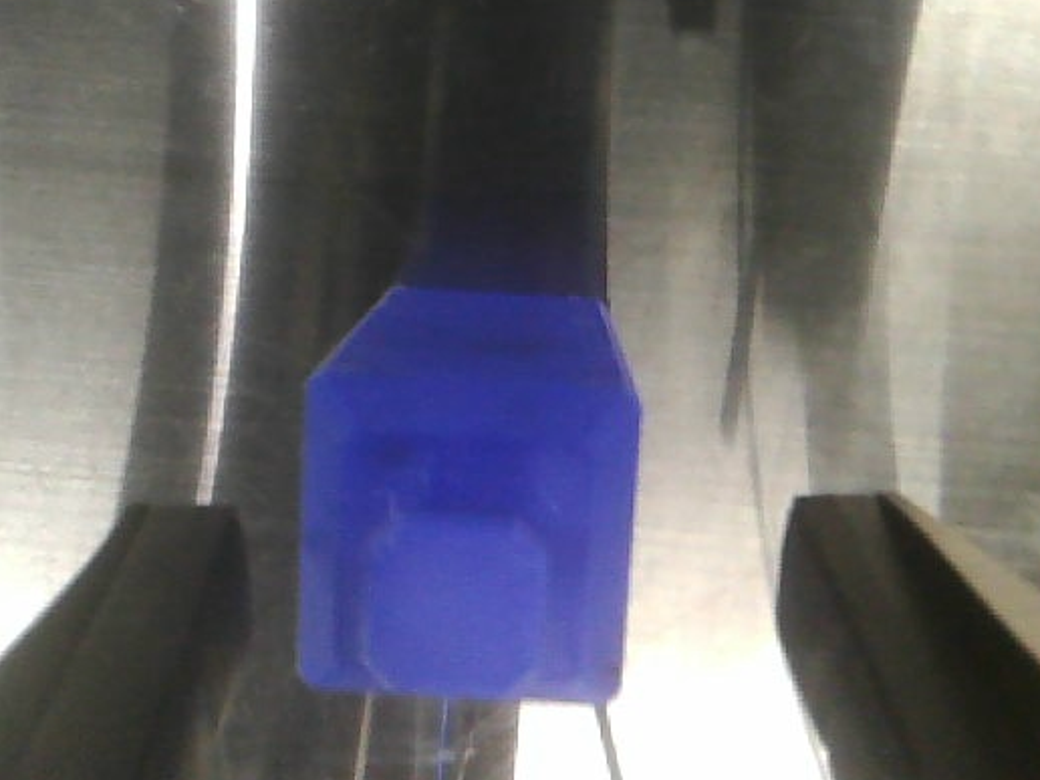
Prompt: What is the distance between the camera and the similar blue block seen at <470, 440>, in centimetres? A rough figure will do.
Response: about 13 centimetres

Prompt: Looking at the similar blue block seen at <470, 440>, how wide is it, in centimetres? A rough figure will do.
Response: about 4 centimetres

